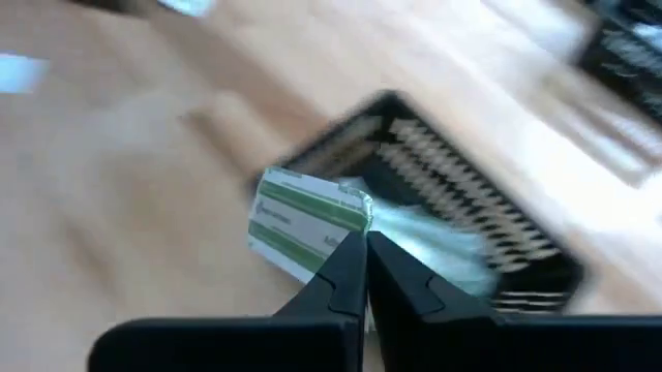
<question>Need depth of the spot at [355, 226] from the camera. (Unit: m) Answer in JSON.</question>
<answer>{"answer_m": 0.127}</answer>
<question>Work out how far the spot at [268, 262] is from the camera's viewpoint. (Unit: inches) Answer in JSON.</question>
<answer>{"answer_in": 8.3}</answer>
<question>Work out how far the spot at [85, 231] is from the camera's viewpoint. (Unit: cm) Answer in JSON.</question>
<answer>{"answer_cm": 20.4}</answer>
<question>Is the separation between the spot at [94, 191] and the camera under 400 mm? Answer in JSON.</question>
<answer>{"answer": true}</answer>
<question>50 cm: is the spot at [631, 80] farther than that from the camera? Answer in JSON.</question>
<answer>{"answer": false}</answer>
